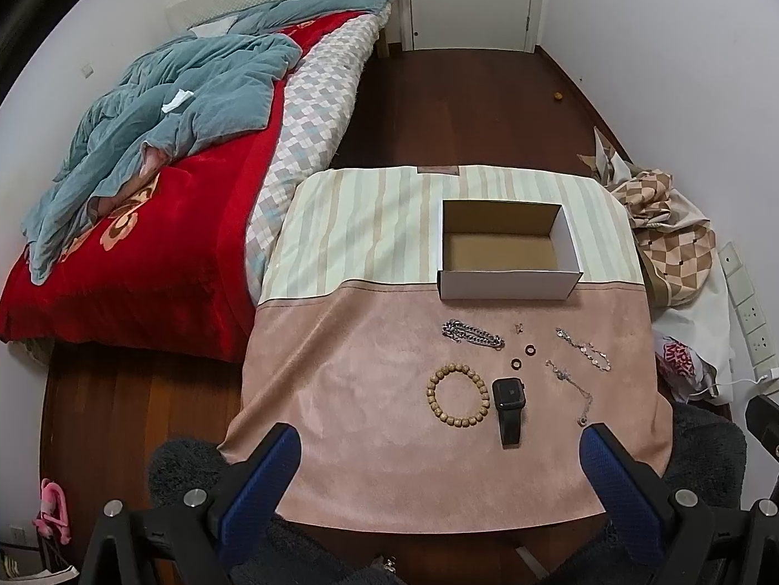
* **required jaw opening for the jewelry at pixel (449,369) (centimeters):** 7.2
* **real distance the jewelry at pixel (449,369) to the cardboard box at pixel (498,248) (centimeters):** 19.8
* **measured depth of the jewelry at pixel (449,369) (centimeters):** 41.4
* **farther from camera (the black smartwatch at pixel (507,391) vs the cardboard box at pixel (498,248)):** cardboard box
